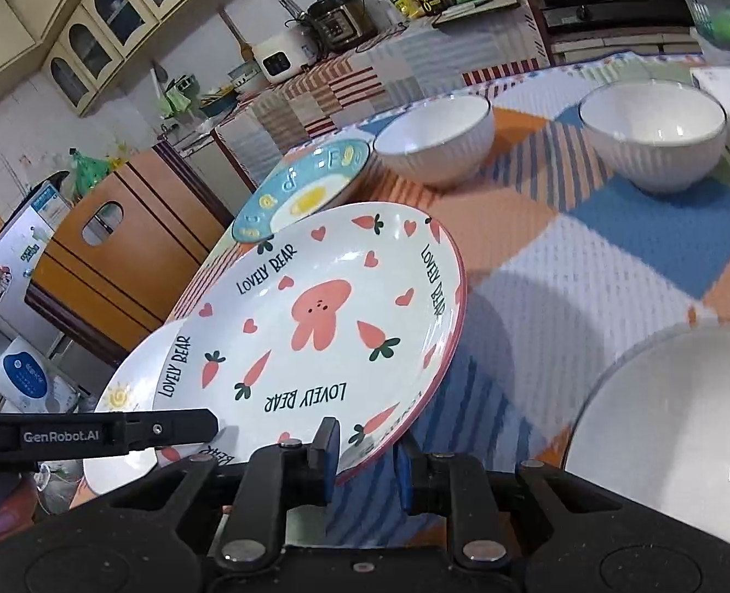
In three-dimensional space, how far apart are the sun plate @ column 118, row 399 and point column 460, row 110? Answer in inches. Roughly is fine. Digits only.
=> 19
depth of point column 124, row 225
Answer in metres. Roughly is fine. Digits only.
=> 0.66
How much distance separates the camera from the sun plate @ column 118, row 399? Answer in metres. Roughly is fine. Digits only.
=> 0.39
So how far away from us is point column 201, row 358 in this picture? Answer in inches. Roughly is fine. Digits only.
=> 9
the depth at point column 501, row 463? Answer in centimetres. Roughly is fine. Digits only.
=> 18
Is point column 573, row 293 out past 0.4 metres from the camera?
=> Nope.
